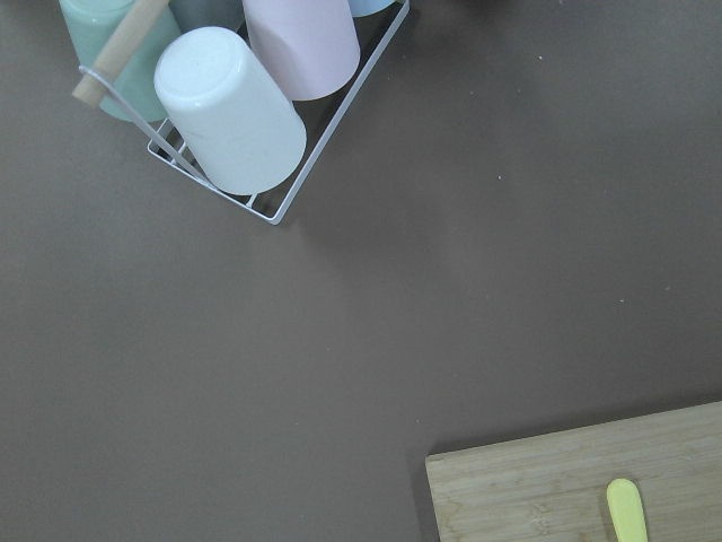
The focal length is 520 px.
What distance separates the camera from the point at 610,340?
39.6 cm

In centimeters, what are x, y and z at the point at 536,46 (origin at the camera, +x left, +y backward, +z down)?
(-14.7, -44.1, -19.1)

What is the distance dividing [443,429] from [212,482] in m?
0.183

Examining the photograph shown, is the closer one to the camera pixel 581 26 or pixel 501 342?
pixel 501 342

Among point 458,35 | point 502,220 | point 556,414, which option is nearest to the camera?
point 556,414

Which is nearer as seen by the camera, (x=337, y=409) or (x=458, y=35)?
(x=337, y=409)

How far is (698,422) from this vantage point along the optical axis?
365 mm

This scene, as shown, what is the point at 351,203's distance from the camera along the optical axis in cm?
43.4

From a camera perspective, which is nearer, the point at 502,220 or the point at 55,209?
the point at 502,220

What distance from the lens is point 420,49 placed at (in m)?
0.450

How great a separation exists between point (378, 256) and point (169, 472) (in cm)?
23.6

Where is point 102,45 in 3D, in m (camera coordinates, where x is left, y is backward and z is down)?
(0.153, -0.309, -0.135)

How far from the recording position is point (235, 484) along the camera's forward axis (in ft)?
1.326

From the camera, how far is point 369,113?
1.460ft

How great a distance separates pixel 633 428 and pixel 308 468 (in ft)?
0.778

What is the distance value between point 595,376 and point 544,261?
94mm

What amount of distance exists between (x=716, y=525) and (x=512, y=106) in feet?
1.115

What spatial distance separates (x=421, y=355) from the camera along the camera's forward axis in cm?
40.7

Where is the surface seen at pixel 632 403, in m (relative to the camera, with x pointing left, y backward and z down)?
(-0.200, -0.387, 0.096)

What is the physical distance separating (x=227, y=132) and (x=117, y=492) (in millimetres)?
299

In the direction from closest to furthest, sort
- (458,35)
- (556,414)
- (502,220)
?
(556,414), (502,220), (458,35)

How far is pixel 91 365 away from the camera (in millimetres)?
431

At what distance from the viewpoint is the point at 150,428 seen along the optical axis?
41.8 cm
